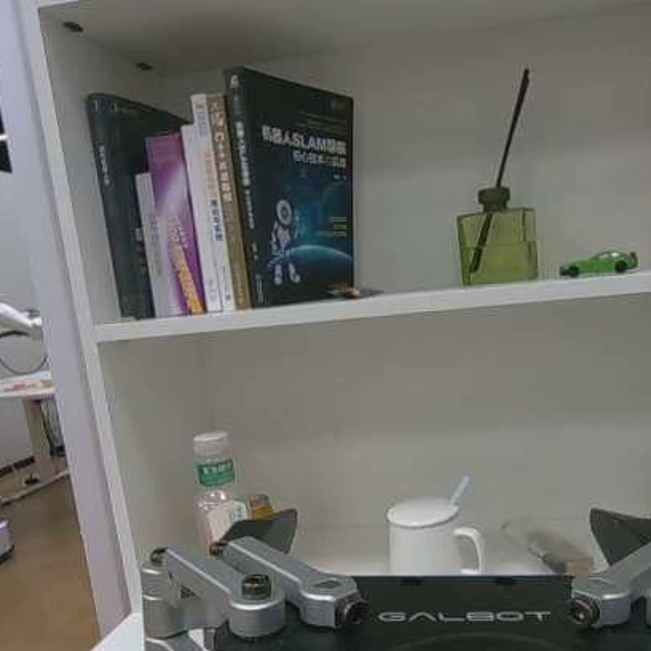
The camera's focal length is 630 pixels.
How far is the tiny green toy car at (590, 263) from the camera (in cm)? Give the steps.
Actual size ≈ 3.1 cm
Opposite edges: (560, 266), (636, 261)
Size in the image = √((636 − 560)² + (266 − 261)²) = 76 px
Distance from the camera = focal length × actual size / size in the image = 630 × 3.1 / 76 = 25.7 cm
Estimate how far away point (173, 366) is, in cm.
33.4
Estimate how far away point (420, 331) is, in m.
0.348
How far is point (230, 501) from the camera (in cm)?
28.9
